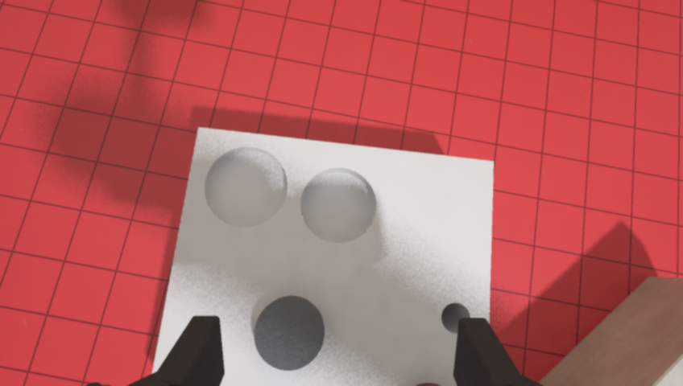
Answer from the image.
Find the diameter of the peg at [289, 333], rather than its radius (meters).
0.036 meters
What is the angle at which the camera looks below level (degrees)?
79°
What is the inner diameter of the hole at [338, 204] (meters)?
0.043 meters
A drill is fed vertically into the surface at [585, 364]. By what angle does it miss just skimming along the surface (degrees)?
0°
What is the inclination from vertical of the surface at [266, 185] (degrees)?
90°
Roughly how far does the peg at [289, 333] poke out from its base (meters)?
0.008 meters
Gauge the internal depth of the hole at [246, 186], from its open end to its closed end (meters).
0.007 meters
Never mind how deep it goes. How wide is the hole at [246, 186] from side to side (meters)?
0.046 meters
